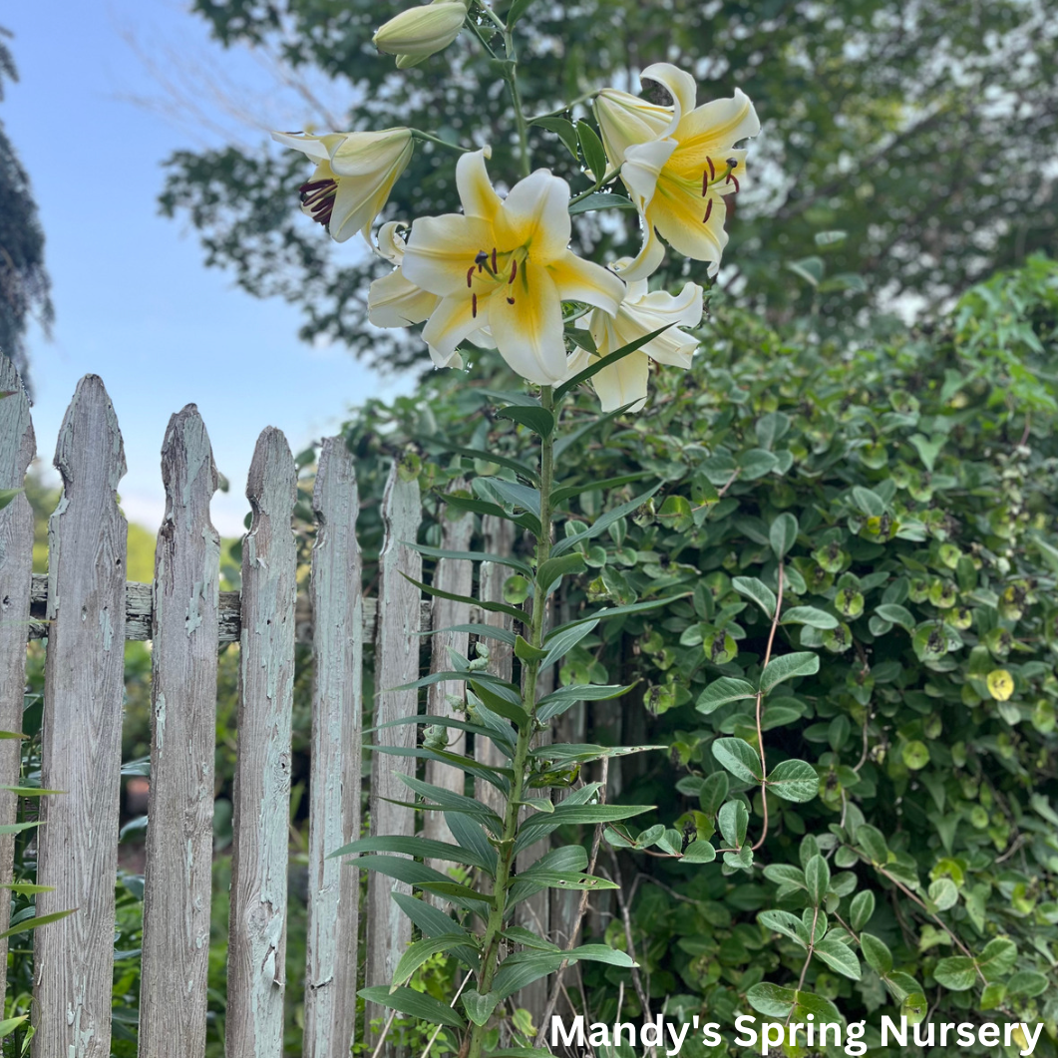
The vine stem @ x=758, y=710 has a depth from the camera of 1.5 meters.
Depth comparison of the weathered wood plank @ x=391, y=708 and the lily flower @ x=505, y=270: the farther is the weathered wood plank.
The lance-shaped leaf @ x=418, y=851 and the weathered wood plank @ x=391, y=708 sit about 0.5 meters from each other.
